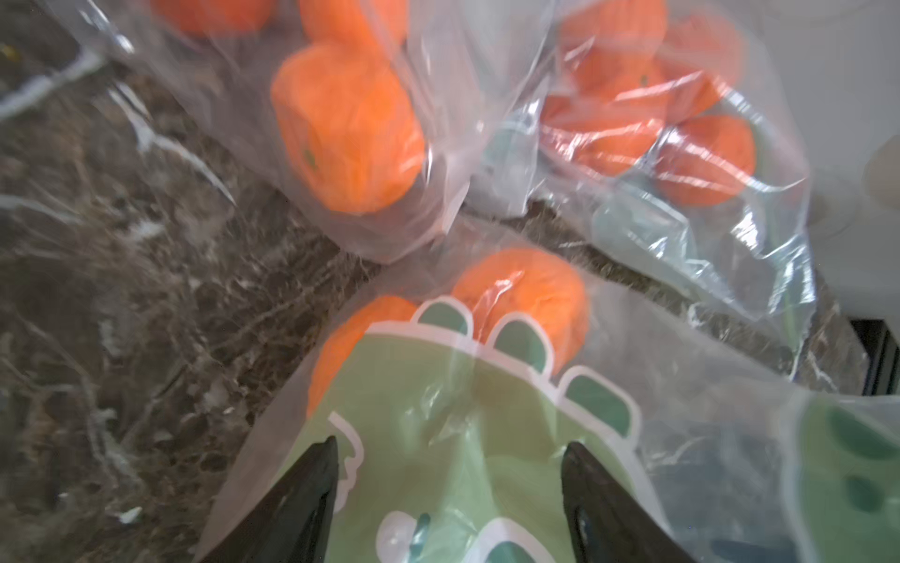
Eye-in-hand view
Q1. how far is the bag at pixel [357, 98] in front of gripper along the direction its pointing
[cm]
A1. Approximately 8.0 centimeters

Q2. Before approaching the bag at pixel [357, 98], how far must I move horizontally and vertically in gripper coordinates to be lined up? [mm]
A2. Left by 35 millimeters, up by 92 millimeters

